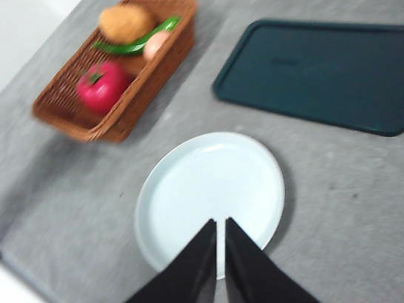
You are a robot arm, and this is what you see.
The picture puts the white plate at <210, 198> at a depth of 40.3 centimetres.
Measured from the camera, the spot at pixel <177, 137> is 48.2 centimetres away.
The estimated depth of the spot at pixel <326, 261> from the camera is 31.7 centimetres.
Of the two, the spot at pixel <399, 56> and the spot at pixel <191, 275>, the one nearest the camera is the spot at pixel <191, 275>.
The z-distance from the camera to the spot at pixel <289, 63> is 45.8 centimetres.
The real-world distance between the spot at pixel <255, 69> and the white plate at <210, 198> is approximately 20.4 centimetres.
